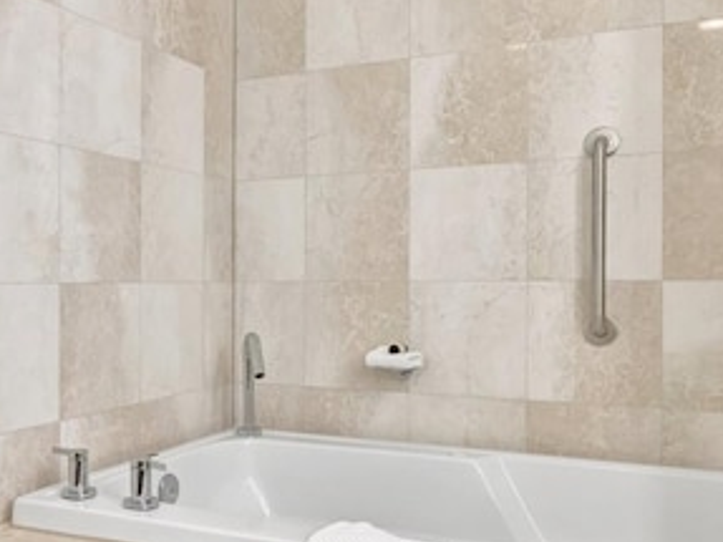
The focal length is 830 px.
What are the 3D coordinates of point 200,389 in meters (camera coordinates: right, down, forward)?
(-0.49, 0.36, 2.45)

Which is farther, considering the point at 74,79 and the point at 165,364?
the point at 165,364

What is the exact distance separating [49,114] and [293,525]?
1062 millimetres

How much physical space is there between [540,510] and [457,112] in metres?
1.09

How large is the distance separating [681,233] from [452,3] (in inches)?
34.5

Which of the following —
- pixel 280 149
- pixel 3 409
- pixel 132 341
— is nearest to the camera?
pixel 3 409

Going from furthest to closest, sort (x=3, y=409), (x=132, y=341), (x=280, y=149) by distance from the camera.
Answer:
(x=280, y=149) → (x=132, y=341) → (x=3, y=409)

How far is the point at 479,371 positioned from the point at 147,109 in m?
1.16

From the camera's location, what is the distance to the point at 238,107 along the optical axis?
2654mm

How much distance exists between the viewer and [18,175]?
1.75 m

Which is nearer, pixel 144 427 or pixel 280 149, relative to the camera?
pixel 144 427

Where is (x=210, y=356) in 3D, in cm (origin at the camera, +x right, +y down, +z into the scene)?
(-47, 26, 251)

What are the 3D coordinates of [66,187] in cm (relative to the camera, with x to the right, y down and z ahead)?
(-70, -20, 190)

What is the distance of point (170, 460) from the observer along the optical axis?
2.08 metres

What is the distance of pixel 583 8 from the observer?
2.28m

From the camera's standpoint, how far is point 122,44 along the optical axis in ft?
6.90

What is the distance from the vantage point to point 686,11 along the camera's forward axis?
86.2 inches

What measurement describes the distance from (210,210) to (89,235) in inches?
22.9

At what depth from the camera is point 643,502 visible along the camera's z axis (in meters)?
2.11

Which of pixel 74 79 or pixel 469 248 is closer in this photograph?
pixel 74 79

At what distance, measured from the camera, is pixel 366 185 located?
2.49m

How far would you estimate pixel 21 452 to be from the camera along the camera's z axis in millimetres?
1742

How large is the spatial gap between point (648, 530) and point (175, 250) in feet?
4.66
